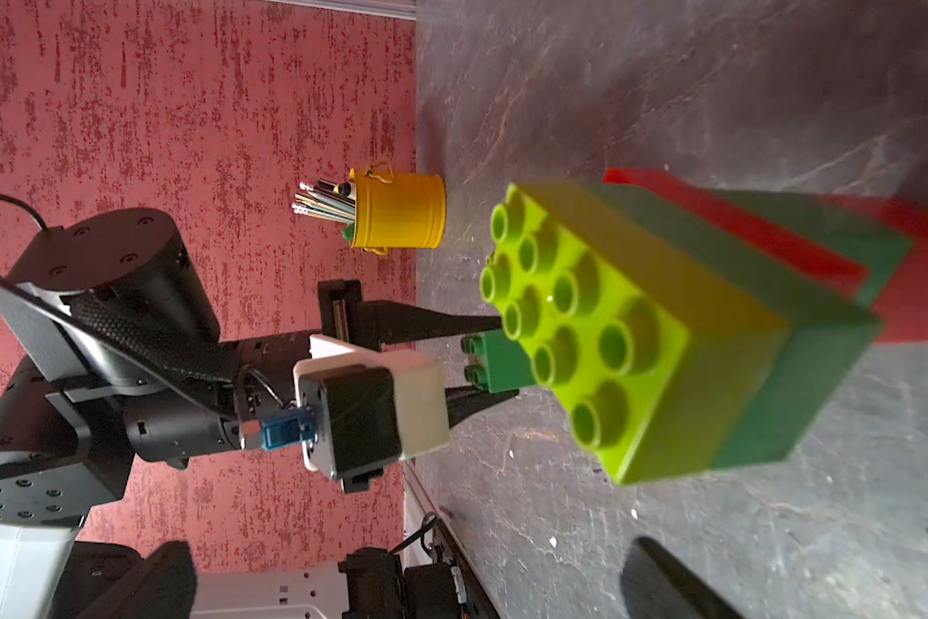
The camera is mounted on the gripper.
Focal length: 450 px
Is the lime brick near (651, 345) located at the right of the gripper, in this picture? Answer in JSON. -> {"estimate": true}
